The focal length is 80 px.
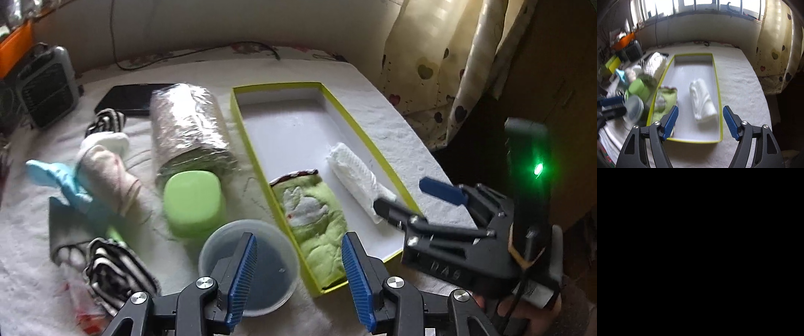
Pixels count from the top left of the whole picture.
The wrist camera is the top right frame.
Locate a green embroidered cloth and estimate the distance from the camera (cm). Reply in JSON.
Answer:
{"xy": [664, 99], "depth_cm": 15.7}

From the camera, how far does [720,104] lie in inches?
6.13

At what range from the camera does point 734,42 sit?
16.88 inches

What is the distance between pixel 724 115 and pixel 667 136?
0.081 metres

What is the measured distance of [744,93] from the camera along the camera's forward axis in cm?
20.0

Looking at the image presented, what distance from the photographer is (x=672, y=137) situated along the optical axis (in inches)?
5.55

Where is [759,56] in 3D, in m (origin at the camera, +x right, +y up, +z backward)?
(0.402, 0.205, -0.392)

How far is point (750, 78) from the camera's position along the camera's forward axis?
9.24 inches

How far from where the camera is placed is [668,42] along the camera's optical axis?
49.1cm

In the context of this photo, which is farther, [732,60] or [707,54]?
[732,60]

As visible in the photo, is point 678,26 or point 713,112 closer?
point 713,112

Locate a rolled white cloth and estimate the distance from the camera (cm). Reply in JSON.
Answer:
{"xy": [702, 99], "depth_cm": 16.6}

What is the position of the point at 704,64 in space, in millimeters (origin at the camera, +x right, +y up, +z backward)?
(16, 81, -282)

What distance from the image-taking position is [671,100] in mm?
160

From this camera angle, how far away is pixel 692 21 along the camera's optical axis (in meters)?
0.369

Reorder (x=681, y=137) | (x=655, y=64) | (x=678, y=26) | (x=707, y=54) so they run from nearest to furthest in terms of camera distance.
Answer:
(x=681, y=137), (x=655, y=64), (x=707, y=54), (x=678, y=26)

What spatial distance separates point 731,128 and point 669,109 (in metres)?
0.122

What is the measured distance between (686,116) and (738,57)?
0.328m

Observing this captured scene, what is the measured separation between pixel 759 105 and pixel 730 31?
17.62 inches
